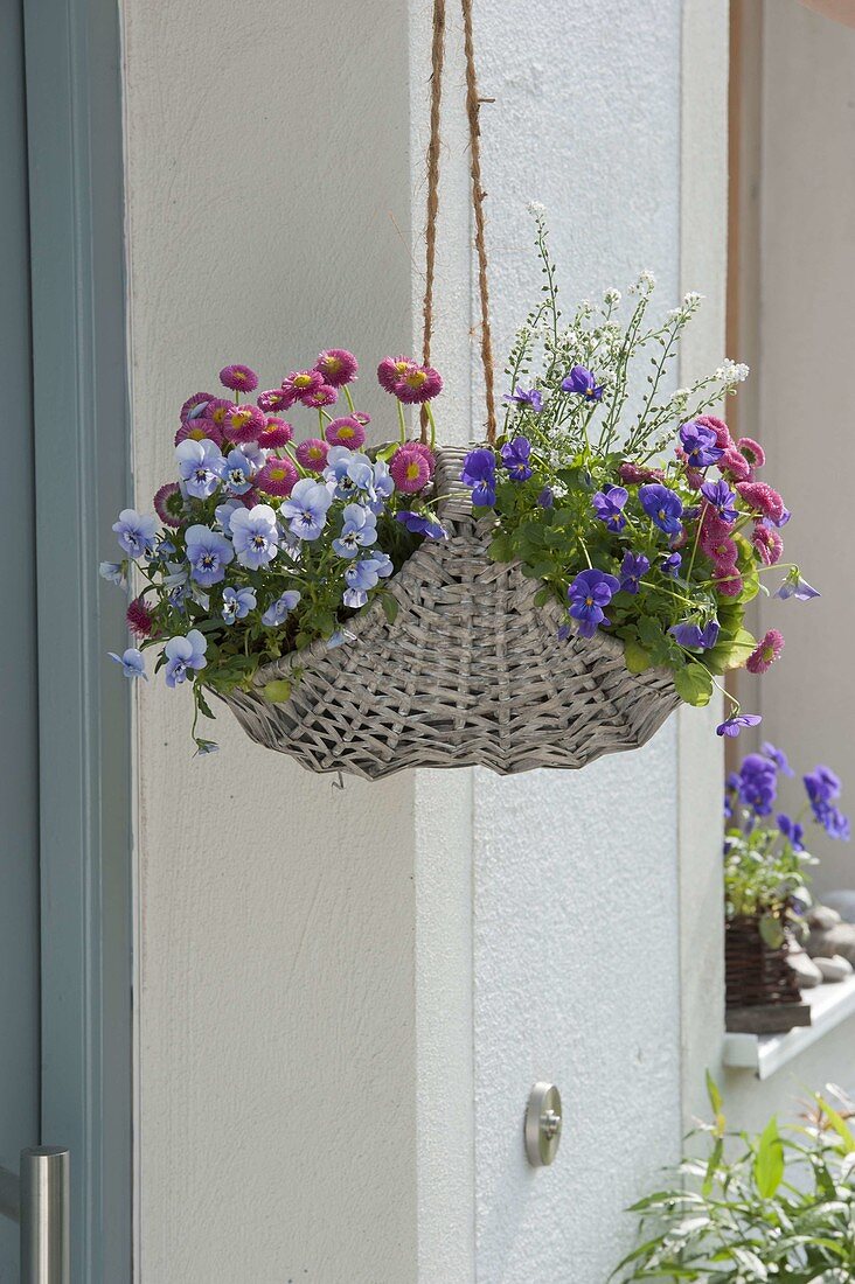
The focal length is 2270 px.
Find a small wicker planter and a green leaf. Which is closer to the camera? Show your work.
Small wicker planter: pixel (457, 671), depth ≈ 154.0 cm
Green leaf: pixel (769, 1160), depth ≈ 237.6 cm
Comparison: 154.0 < 237.6
Answer: small wicker planter
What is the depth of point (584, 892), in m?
2.194
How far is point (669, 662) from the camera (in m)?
1.533
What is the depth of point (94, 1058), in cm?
180.0
